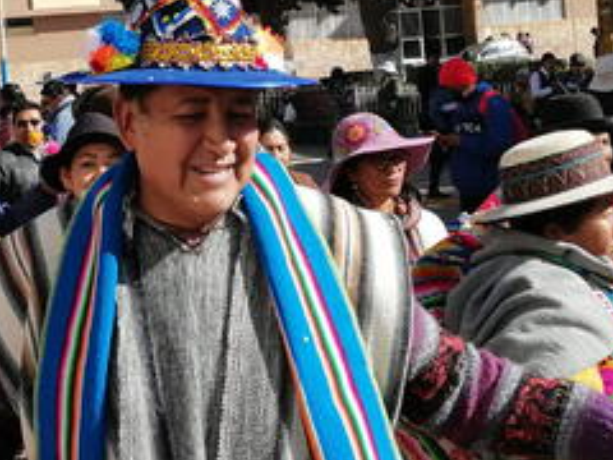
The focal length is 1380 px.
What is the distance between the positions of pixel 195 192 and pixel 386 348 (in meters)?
0.41

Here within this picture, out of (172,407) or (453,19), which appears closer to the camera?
(172,407)

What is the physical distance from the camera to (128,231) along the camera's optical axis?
7.32ft

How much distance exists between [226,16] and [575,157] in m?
1.37

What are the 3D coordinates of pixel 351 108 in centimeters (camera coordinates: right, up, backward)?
(85, 236, -2707)

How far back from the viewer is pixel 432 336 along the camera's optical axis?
2379mm

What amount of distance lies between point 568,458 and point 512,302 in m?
0.75

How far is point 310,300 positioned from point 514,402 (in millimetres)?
458

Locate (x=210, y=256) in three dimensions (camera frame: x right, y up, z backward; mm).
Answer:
(-155, -43, -2225)

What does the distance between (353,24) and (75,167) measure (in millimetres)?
54741

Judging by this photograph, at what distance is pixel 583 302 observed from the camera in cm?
310

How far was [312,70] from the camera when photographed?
56606 millimetres

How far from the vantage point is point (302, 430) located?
216cm

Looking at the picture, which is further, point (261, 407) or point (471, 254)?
point (471, 254)

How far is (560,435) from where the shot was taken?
2.37 meters

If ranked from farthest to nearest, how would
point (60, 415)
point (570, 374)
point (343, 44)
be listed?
point (343, 44)
point (570, 374)
point (60, 415)

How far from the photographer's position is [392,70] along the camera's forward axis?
1219 inches

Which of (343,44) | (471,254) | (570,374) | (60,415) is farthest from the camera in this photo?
(343,44)

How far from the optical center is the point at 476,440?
7.98ft

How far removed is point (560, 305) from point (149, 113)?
3.99 feet

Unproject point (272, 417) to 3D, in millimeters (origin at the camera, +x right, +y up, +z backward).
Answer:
(-54, -293, -2158)

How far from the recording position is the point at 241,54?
2199 millimetres

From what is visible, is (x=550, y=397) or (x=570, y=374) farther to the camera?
(x=570, y=374)
